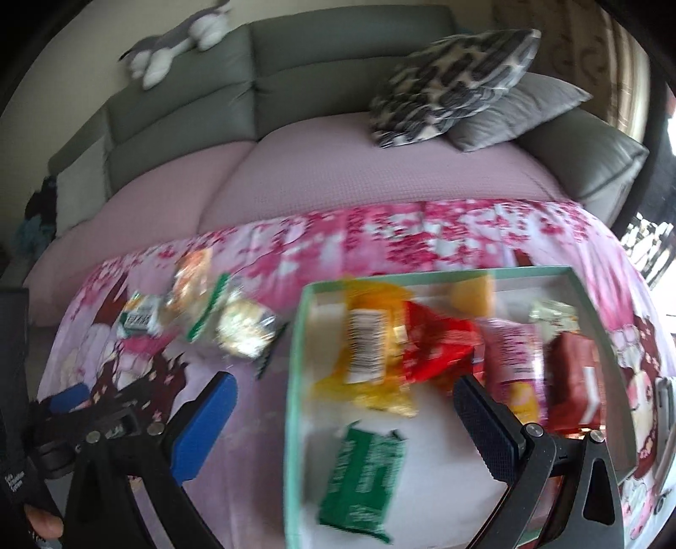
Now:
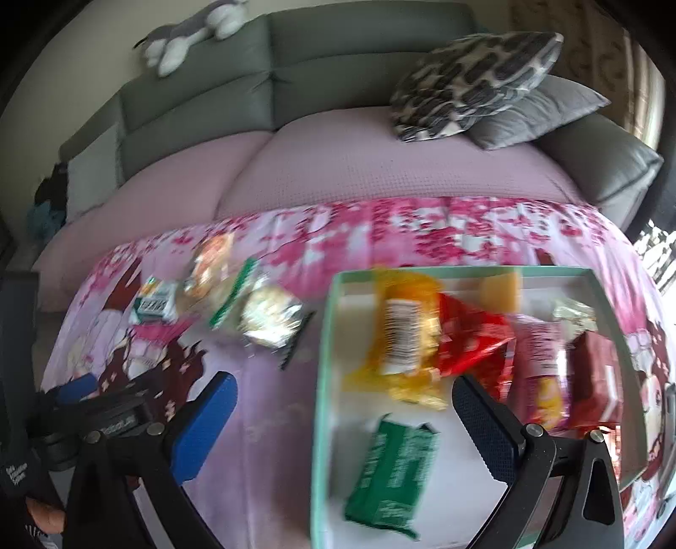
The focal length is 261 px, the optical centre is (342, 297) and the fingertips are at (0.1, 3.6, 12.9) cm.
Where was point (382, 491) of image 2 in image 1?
[352, 496]
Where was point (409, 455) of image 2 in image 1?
[377, 461]
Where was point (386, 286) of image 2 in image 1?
[351, 296]
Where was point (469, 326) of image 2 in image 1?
[434, 334]
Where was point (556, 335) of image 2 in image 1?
[530, 338]
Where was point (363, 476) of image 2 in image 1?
[333, 481]
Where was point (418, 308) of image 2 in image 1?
[381, 318]
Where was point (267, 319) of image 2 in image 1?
[241, 332]
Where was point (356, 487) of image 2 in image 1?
[327, 492]
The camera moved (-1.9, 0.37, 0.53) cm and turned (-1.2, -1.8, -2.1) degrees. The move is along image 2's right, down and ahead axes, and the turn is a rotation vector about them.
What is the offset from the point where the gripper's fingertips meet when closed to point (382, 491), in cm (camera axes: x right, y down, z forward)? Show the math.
Match in image 1: (352, 496)
Lens distortion: too large to triangulate
Depth ≈ 12.4 cm
Right of the camera ≈ 2.4 cm
Down from the camera ≈ 11.7 cm
Offset = (right, down, depth) - fingertips = (2.4, 11.7, 12.4) - (0.1, 3.6, 12.9) = (2.3, 8.1, -0.5) cm
Between the fingers? no
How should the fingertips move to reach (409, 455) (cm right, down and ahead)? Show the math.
Match in image 1: (377, 461)
Lens distortion: too large to triangulate
Depth ≈ 13.5 cm
Right of the camera ≈ 4.1 cm
Down from the camera ≈ 9.7 cm
Offset = (right, down, depth) - fingertips = (4.1, 9.7, 13.5) - (0.1, 3.6, 12.9) = (4.0, 6.1, 0.6) cm
Between the fingers? no
